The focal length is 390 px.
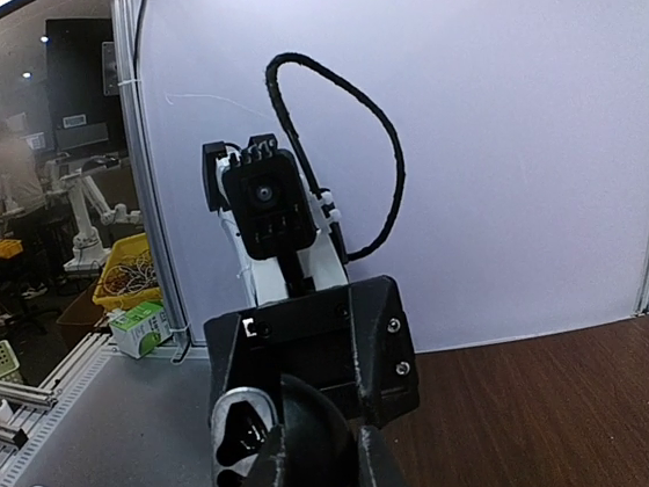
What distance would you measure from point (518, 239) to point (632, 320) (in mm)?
333

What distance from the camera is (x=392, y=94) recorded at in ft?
1.941

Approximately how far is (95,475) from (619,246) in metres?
1.026

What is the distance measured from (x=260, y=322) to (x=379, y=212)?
1.624ft

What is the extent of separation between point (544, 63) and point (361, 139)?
355 millimetres

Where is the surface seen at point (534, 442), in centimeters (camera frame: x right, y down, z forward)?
(28.9, 27.3, 43.9)

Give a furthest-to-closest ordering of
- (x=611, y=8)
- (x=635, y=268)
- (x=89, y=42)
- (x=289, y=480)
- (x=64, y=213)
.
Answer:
(x=64, y=213)
(x=635, y=268)
(x=89, y=42)
(x=611, y=8)
(x=289, y=480)

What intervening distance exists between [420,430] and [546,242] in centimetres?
42.1

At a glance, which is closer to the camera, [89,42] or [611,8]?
[611,8]

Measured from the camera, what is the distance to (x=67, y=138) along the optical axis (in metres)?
0.634

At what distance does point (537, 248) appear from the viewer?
67.1cm

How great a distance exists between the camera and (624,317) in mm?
716

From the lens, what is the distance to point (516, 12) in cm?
52.7

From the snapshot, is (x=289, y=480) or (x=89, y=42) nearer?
(x=289, y=480)

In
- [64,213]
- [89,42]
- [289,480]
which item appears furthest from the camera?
[64,213]

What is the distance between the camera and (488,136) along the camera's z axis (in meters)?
0.606

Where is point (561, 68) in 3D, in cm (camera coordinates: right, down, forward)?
(41.6, -30.1, 55.4)

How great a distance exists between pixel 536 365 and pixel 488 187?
1.054 ft

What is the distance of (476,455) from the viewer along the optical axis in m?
0.444

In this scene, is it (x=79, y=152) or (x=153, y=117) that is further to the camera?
(x=79, y=152)

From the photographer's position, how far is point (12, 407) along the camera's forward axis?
553 mm

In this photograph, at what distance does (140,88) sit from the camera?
1.953 ft

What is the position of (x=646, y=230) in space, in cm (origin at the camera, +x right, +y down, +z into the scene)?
(68.8, -2.4, 64.6)
